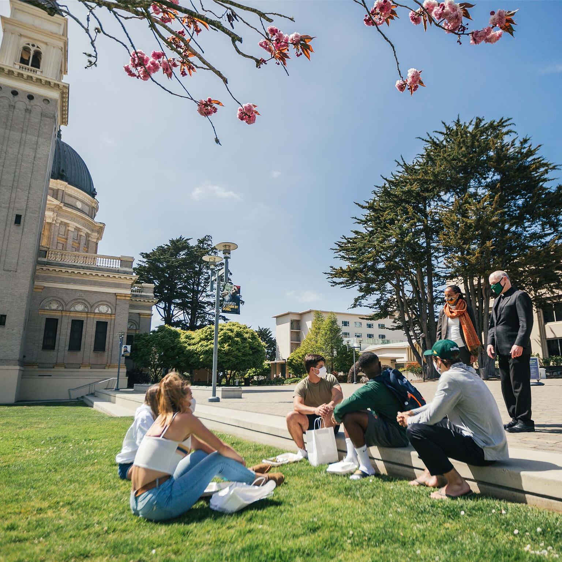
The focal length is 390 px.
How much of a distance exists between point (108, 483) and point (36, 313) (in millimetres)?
30707

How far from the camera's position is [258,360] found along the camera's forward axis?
1167 inches

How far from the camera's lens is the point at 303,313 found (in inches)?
3017

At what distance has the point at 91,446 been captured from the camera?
664 centimetres

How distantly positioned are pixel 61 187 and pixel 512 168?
1637 inches

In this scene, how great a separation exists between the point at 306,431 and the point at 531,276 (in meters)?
21.9

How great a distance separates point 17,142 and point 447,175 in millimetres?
30485

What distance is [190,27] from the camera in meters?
3.96

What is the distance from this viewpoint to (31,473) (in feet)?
15.7

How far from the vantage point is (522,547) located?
2.42m

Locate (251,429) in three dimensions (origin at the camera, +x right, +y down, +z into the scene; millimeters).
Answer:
(-528, 2652, 6922)

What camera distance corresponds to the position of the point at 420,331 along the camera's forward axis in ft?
90.9

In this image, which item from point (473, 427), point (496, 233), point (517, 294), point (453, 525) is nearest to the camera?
point (453, 525)

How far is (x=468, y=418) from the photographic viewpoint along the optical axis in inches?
134

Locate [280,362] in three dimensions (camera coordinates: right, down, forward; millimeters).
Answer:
(-33, 14780, 69812)

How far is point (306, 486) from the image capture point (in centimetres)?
394

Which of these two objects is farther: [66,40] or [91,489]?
[66,40]

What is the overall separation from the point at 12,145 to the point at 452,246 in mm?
30987

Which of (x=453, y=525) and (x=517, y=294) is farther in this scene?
(x=517, y=294)

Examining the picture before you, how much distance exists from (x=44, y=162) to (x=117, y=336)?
14.5 meters

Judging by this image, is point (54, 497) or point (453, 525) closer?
point (453, 525)

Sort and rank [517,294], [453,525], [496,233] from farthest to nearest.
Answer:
[496,233]
[517,294]
[453,525]

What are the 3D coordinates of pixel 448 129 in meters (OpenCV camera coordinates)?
(11.46, -10.36, 26.38)
